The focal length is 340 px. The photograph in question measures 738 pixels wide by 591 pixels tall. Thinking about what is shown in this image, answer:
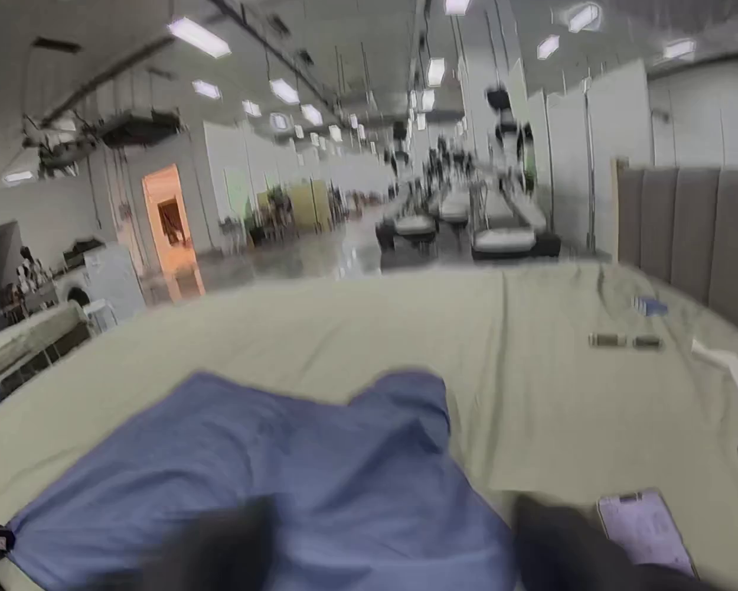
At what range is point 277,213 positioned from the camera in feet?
23.624

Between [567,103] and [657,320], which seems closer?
[657,320]

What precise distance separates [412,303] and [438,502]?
54.6cm

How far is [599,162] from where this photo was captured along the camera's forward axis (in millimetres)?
2633

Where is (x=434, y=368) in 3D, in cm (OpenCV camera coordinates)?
(10.1, 11.1, 50.1)

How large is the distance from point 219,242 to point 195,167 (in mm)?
1797

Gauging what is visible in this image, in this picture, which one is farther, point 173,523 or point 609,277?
point 609,277

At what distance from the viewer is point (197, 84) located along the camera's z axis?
6.692 m

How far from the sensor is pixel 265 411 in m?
0.435

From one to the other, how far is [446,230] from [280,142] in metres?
5.204

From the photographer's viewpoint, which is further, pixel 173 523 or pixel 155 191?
pixel 155 191

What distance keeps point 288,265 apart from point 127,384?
3674 millimetres

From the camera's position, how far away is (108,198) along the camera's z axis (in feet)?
19.425

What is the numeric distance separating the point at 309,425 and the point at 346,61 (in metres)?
8.709

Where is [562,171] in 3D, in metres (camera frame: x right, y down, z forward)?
(2.266, -1.590, 3.482)

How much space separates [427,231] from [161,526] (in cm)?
382.5

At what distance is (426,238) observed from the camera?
3.831 meters

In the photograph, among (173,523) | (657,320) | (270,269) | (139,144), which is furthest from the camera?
(139,144)

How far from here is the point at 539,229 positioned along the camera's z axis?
93.71 inches

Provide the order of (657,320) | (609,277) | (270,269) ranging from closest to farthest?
(657,320), (609,277), (270,269)

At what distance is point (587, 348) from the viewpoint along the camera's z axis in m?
0.482

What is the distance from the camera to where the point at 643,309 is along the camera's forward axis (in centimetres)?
58.4

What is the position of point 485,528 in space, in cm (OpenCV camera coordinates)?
(9.9, 19.3, 22.5)
